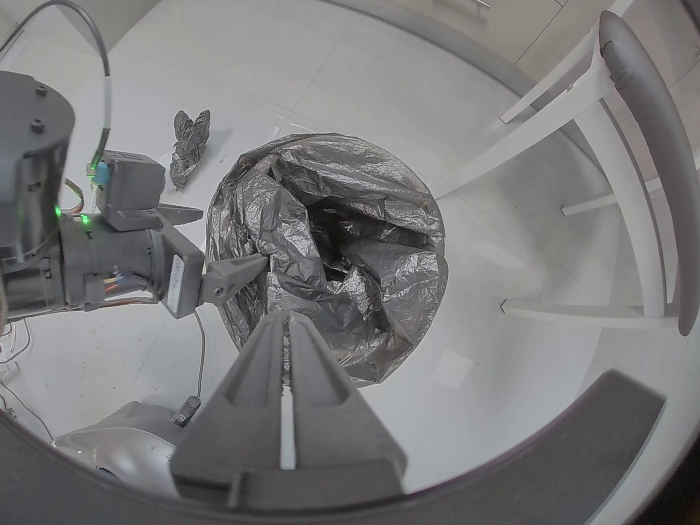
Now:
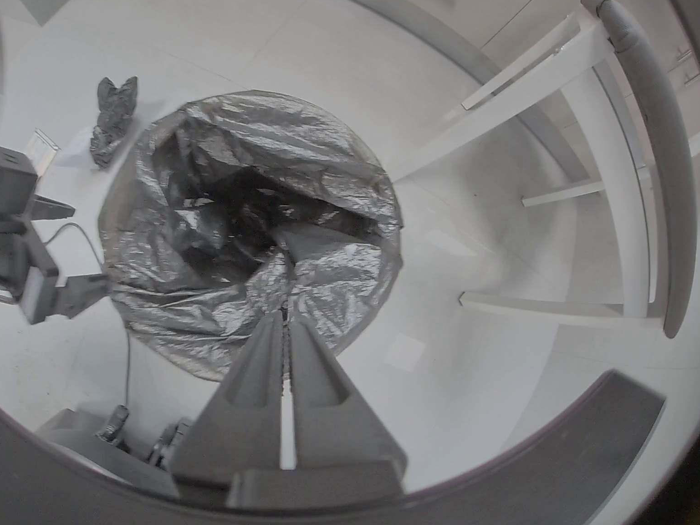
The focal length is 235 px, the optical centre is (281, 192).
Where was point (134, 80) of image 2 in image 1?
[207, 113]
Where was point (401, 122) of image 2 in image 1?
[445, 141]
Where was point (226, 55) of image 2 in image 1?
[283, 87]
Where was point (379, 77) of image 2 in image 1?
[422, 98]
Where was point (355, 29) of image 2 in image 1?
[396, 53]
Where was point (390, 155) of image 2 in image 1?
[436, 172]
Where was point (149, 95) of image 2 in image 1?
[218, 125]
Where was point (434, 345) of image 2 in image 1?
[478, 350]
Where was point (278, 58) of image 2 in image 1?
[330, 87]
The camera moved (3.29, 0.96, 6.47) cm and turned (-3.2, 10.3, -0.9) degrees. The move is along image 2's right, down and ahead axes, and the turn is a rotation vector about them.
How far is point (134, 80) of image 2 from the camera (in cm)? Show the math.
Match in image 1: (207, 113)
Lens distortion: too large to triangulate
Depth by eye ~ 35.4 cm
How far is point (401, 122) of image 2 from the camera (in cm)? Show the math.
Match in image 1: (445, 141)
Lens distortion: too large to triangulate
Depth by eye ~ 49.1 cm
